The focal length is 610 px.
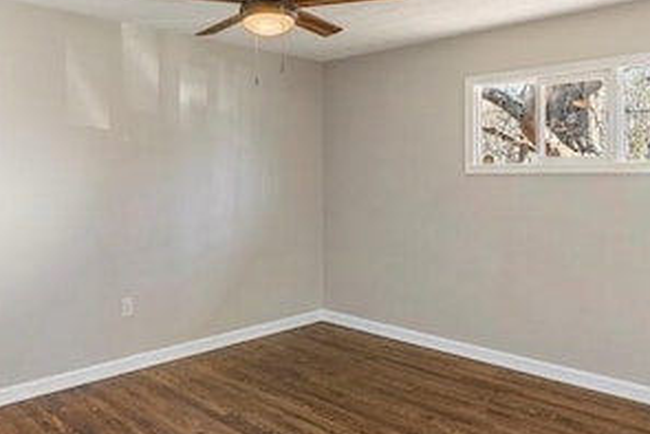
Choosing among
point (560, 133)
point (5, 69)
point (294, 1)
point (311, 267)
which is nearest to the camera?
point (294, 1)

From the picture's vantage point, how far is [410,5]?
3.68 m

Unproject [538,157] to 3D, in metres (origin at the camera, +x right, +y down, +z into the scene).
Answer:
(1.49, -0.43, 4.32)

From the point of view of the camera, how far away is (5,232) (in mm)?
3589

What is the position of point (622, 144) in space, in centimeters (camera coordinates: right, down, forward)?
(186, -47, 387)

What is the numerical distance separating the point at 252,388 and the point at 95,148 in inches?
74.7

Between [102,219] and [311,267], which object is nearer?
[102,219]

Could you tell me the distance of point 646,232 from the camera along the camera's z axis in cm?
376

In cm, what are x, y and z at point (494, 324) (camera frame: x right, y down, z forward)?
(121, 76, 451)

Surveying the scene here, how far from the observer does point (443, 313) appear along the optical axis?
4821 millimetres

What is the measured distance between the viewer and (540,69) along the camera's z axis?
13.6 ft

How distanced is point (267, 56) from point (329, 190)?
53.7 inches

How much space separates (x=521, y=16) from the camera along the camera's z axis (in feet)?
13.1

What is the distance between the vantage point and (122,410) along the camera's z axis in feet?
11.7

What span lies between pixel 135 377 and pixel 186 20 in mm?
2452

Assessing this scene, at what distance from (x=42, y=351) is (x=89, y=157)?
1269 millimetres

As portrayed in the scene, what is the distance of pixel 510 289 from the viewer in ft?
14.5

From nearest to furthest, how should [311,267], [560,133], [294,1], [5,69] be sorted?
[294,1] → [5,69] → [560,133] → [311,267]

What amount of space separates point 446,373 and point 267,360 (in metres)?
1.28

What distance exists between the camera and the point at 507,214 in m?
4.40

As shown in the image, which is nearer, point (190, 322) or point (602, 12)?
point (602, 12)

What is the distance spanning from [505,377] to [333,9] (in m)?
2.69

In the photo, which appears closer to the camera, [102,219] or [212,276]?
[102,219]
